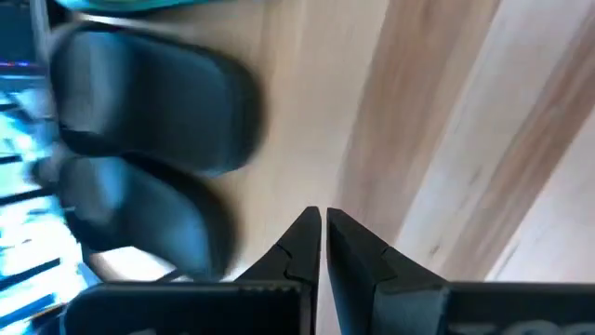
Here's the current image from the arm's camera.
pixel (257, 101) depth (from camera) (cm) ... 20
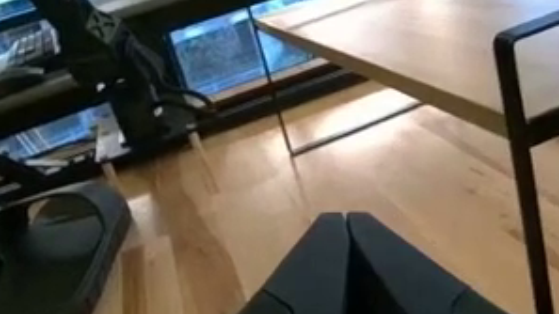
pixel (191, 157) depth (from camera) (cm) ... 70
